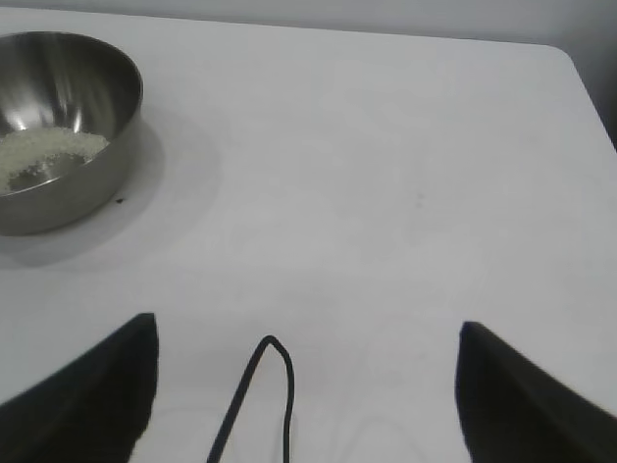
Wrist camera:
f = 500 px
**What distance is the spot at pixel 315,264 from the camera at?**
I'd say 40.9 cm.

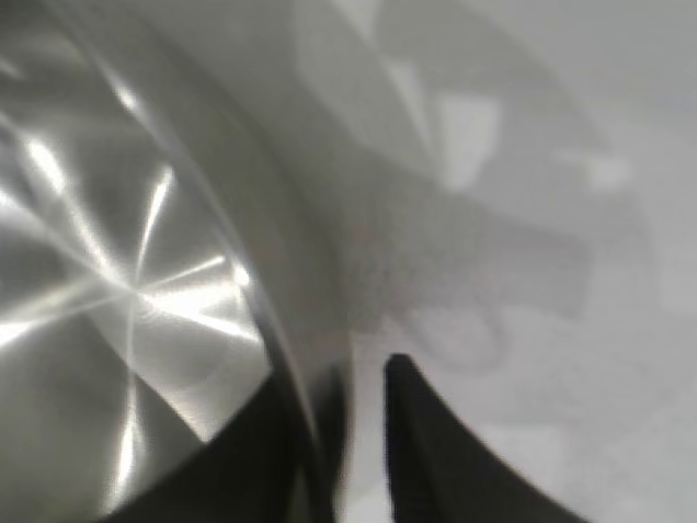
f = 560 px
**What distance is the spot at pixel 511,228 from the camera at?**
I'd say 18.5 cm.

